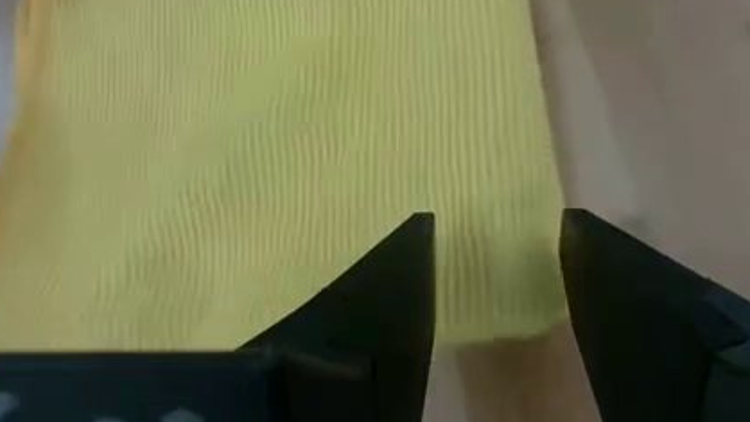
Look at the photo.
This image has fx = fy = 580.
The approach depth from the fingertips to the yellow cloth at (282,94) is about 2 inches.
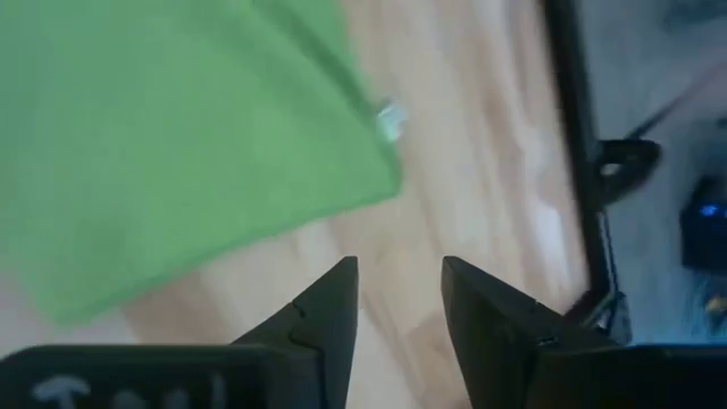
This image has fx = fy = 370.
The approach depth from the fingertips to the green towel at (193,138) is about 3 inches.
